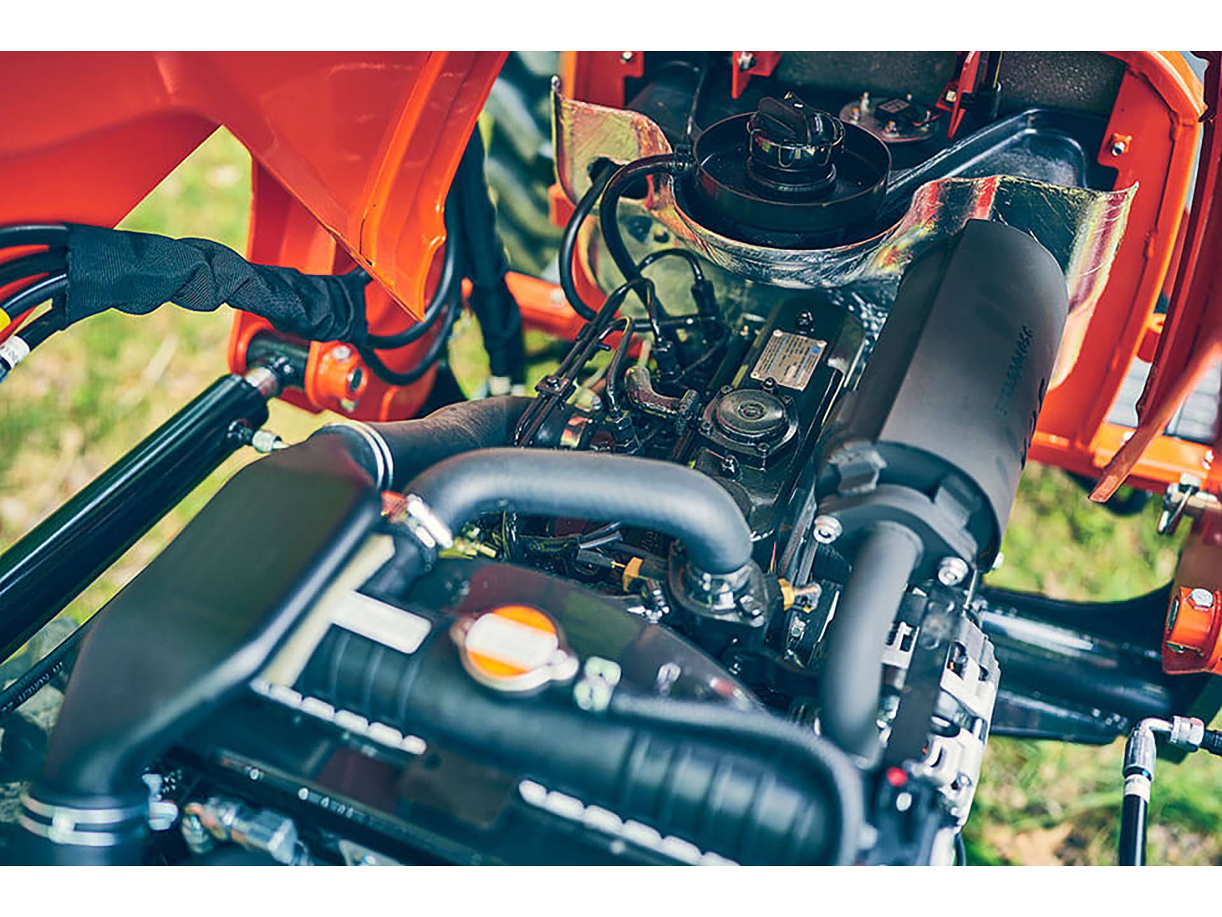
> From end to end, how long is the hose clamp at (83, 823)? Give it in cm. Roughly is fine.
6
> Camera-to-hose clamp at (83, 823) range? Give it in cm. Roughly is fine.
84
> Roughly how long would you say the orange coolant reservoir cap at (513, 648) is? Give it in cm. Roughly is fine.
6
